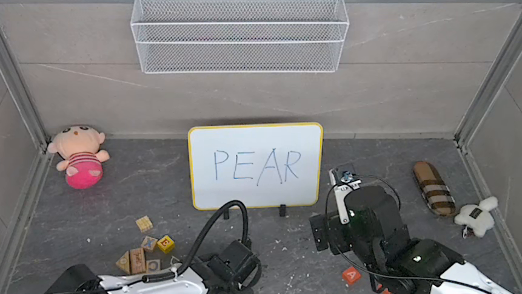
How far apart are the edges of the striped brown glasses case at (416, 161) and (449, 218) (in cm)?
16.7
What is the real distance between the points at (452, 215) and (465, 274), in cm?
55.9
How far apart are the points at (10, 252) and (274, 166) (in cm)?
65.9
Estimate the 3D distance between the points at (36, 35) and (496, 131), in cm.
118.0
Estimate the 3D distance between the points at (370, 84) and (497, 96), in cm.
32.8
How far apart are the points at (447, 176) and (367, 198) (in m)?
0.659
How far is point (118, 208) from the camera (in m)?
1.090
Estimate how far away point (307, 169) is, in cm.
101.9
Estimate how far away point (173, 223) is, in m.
1.057
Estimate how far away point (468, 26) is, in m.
1.013
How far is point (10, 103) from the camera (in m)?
1.112
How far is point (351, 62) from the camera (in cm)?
108.1
